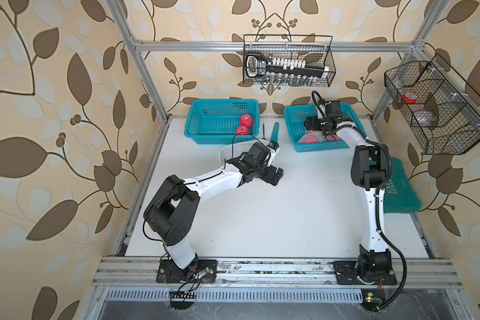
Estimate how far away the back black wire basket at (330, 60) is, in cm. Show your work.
Real size ≈ 20.4 cm
Edge pixels: (329, 86), (332, 35)
Size in pixels = √((332 - 329)² + (86 - 35)²) = 51 px
Focal length ≈ 220 px
Distance from the camera = focal length × real size / size in pixels = 220 × 20.4 / 51 = 88.0 cm
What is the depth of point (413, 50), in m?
0.926
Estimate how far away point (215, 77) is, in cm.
107.3
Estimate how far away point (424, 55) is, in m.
0.872
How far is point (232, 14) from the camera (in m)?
0.855
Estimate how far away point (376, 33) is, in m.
0.904
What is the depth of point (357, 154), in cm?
65.8
